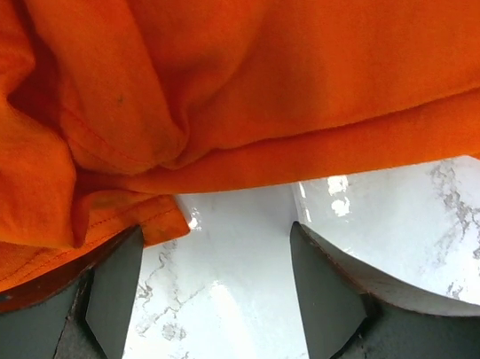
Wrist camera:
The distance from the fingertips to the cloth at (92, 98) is 77 millimetres.
